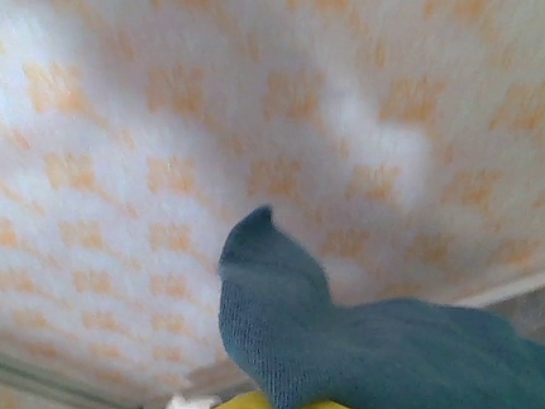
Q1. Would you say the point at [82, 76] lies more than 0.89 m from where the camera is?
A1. no

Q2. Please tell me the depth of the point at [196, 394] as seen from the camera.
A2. about 0.752 m

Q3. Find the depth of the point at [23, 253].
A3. about 0.560 m

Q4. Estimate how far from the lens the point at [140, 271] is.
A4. about 0.580 m

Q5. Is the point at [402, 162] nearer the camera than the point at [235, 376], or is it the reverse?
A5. the point at [402, 162]

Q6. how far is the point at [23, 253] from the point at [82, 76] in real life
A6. about 0.268 m

